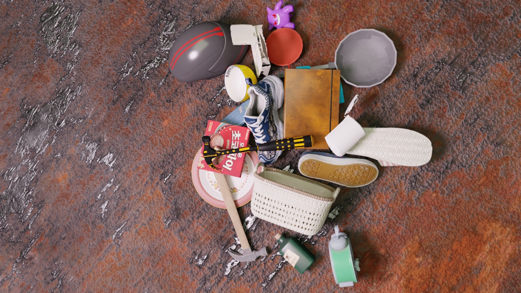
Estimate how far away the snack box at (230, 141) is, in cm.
114.9
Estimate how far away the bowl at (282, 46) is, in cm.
118.1
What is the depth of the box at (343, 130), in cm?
106.0
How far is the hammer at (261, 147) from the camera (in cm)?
107.8
